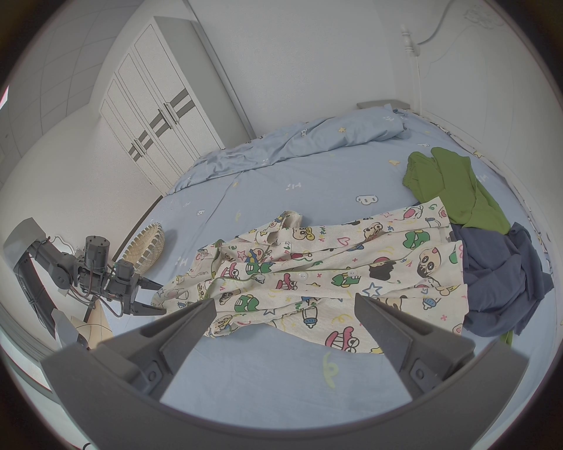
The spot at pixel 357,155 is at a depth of 484mm.
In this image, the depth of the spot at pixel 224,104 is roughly 1215mm.
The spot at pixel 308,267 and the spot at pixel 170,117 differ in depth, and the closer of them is the spot at pixel 308,267.
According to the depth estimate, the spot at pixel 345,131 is 539mm from the camera.
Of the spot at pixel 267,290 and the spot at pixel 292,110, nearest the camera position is the spot at pixel 267,290.
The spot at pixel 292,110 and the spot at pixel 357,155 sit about 1239mm from each other.
